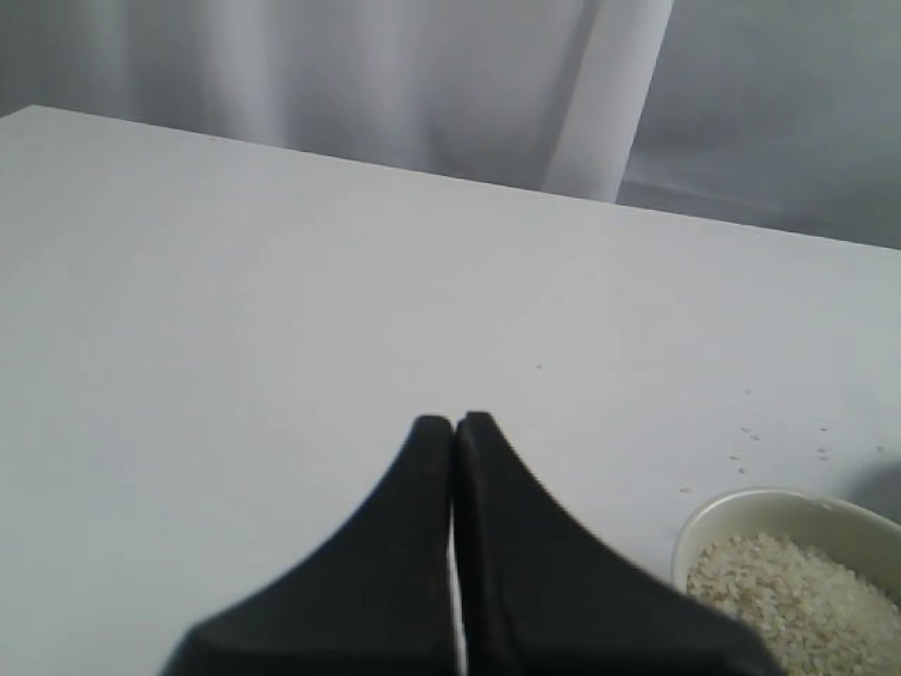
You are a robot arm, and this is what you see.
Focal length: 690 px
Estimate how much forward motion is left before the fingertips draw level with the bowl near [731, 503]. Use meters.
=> 0.146
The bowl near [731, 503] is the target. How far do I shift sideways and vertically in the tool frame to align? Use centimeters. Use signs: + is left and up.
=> [-11.8, -10.9]
